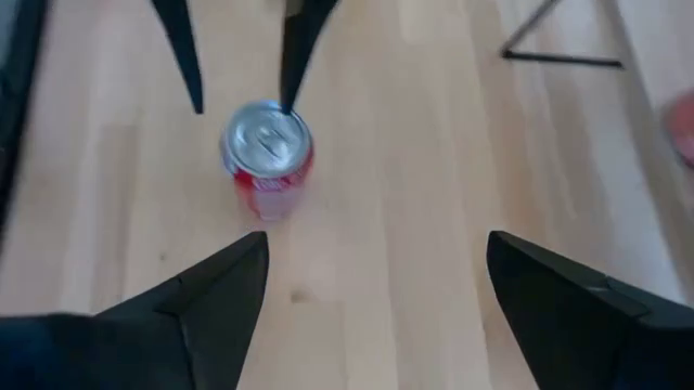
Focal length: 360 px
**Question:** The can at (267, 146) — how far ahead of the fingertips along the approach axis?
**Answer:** About 13.0 centimetres along the axis.

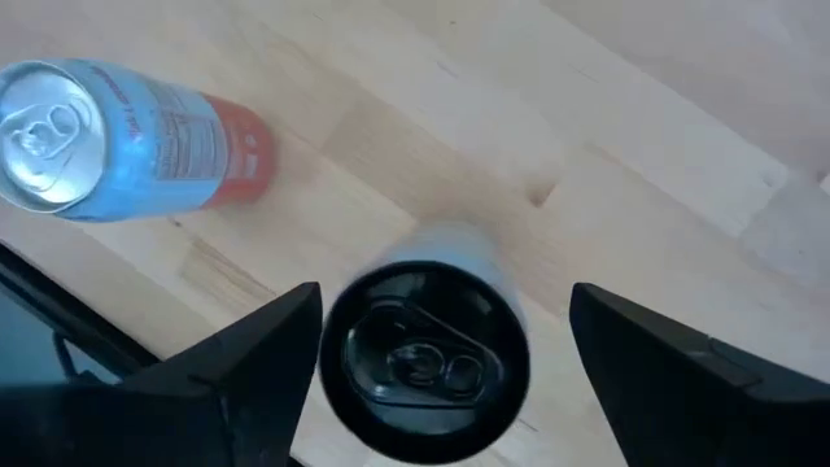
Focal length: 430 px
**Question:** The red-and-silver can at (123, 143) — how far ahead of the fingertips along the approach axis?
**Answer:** About 6.1 centimetres along the axis.

